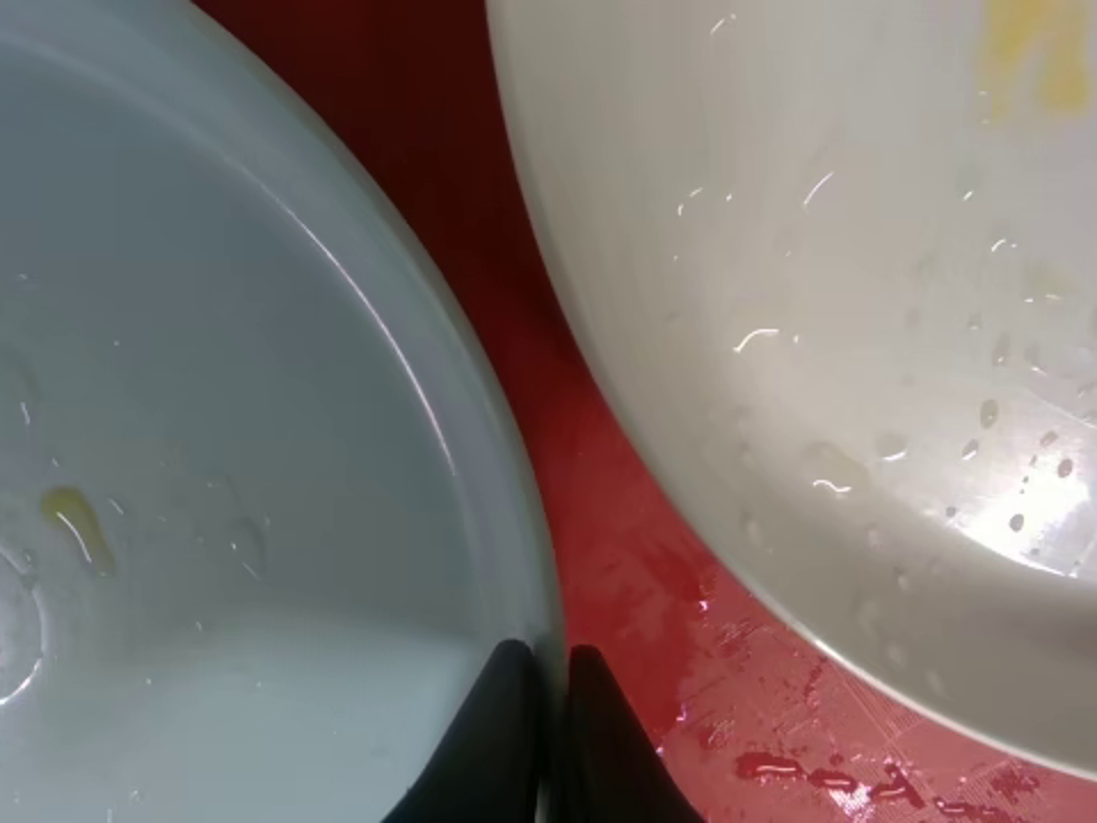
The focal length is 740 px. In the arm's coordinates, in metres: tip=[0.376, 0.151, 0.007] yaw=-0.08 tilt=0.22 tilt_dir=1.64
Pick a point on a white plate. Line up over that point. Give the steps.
White plate: pixel (910, 216)
Going straight down, the gripper lands at: (548, 637)
Error right in the picture ≈ 0.043 m
Error up in the picture ≈ 0.058 m
Picture right, in the arm's axes = (cos(yaw), sin(yaw)) = (cos(-0.08), sin(-0.08)) = (0.997, -0.080)
Picture up, in the arm's axes = (-sin(yaw), cos(yaw)) = (0.080, 0.997)
Move = error right · picture right + error up · picture up = 0.043 · (0.997, -0.080) + 0.058 · (0.080, 0.997) = (0.048, 0.054) m
New position = tip + move = (0.376, 0.151) + (0.048, 0.054) = (0.424, 0.205) m
Distance to move = √(0.048² + 0.054²) = 0.072 m
Lined up before the move (within 0.02 m)? 0.072 ≥ 0.02, so no
